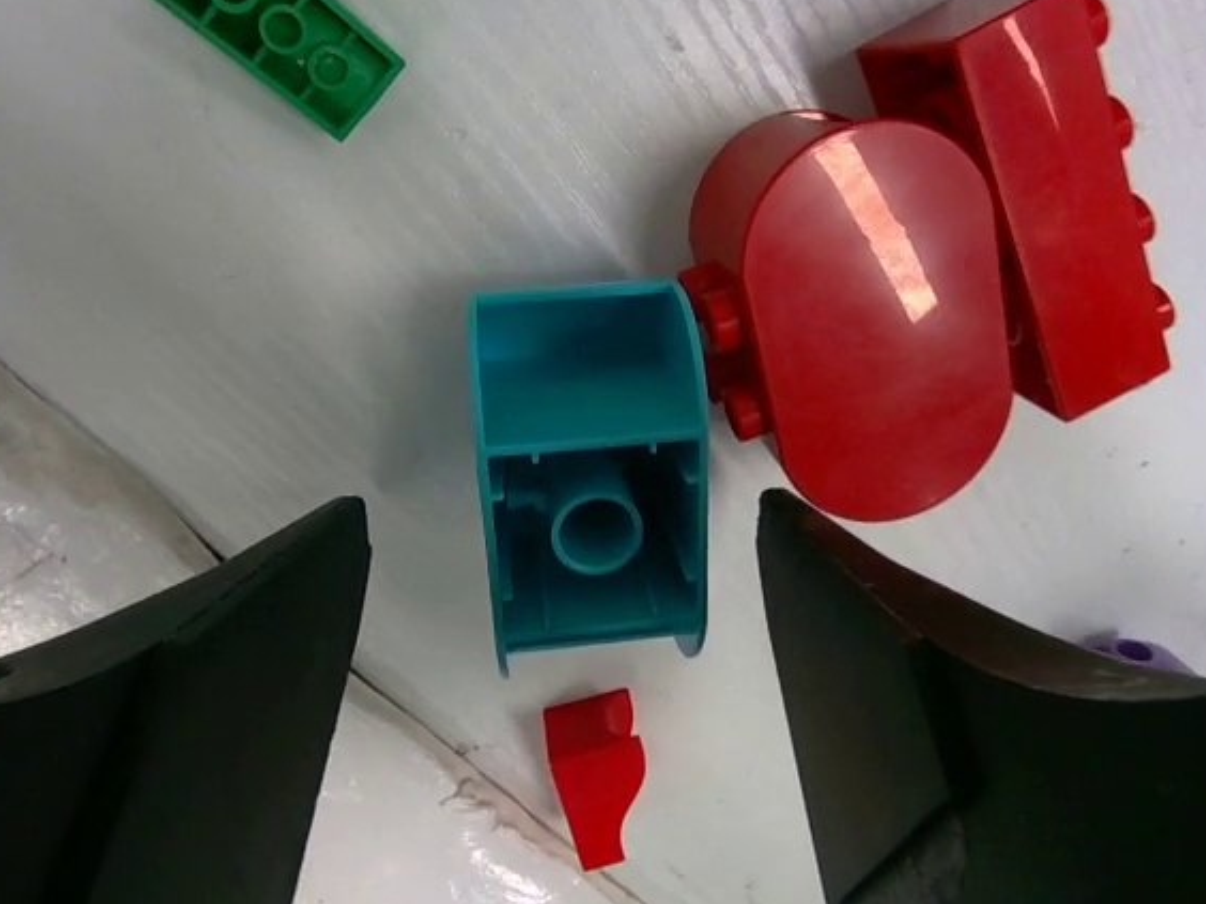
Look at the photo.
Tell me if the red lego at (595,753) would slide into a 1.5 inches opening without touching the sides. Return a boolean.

true

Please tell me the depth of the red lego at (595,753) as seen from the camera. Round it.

7 inches

